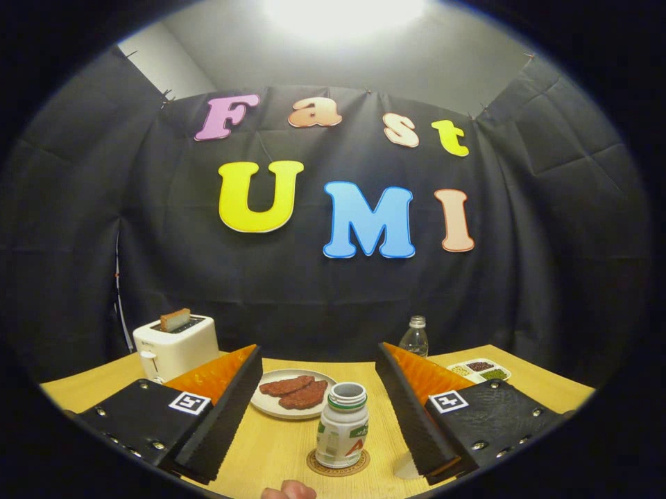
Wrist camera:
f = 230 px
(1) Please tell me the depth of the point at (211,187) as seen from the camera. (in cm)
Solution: 72.3 centimetres
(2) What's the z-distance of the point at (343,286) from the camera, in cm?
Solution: 75.7 centimetres
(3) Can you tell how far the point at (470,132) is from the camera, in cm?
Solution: 94.3 centimetres
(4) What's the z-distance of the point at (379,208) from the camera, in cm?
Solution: 81.5 centimetres
